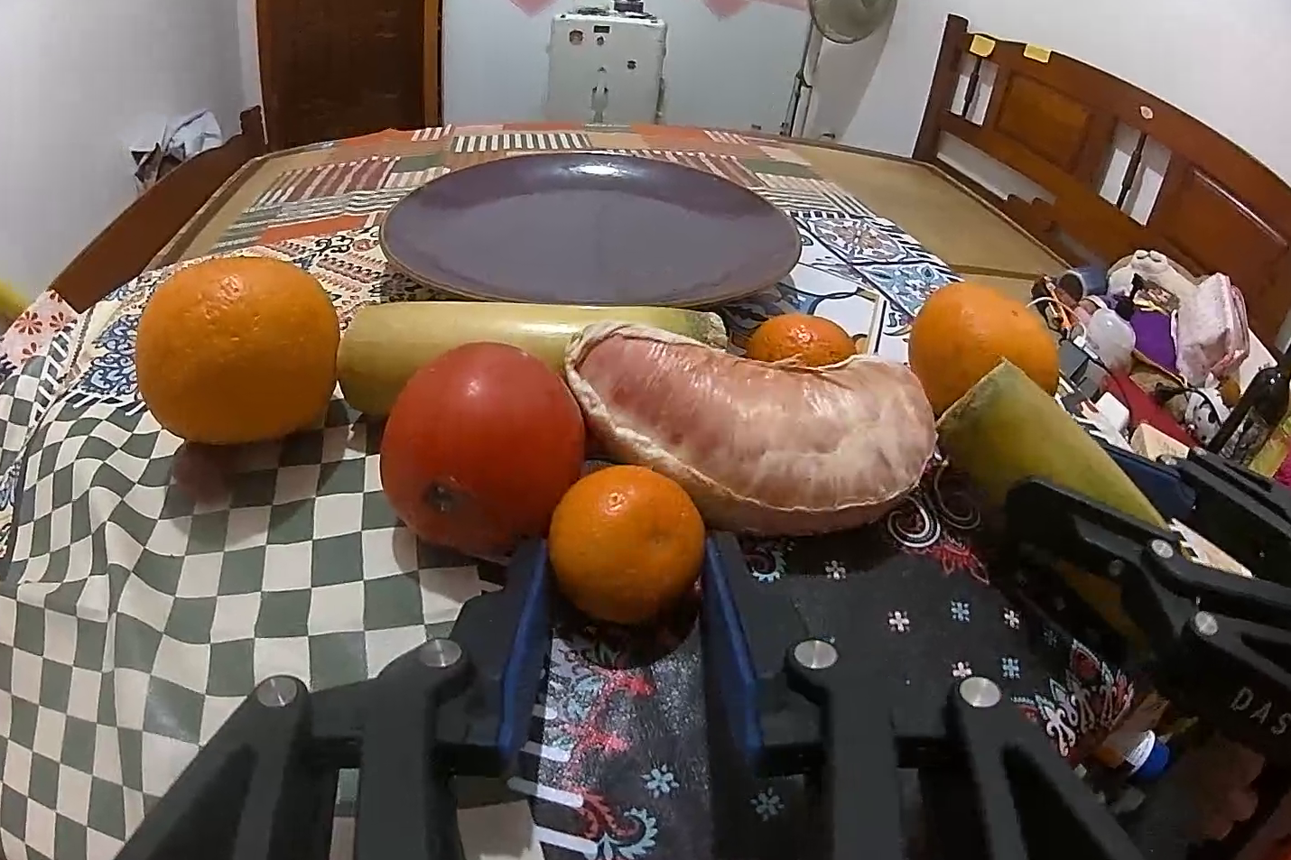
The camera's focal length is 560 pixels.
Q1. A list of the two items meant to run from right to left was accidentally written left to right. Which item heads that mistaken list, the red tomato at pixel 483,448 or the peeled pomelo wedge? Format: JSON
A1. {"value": "the red tomato"}

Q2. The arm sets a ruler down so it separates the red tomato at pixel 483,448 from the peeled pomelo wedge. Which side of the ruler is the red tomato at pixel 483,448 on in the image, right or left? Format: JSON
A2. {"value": "left"}

